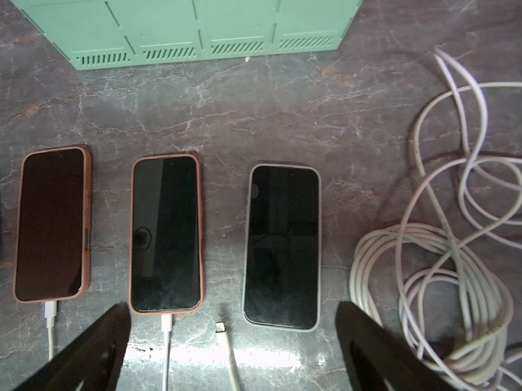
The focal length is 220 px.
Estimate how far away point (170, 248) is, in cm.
22.3
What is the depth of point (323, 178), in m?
0.241
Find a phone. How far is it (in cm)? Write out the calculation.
Location: (52, 270)
Edge pixels: (17, 223), (90, 224)
Size in pixels = √((90 − 17)² + (224 − 223)²) = 73 px
True size ≈ 7.8 cm
Depth = focal length × true size ÷ size in pixels = 220 × 7.8 ÷ 73 = 23.5 cm
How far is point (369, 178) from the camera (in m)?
0.239
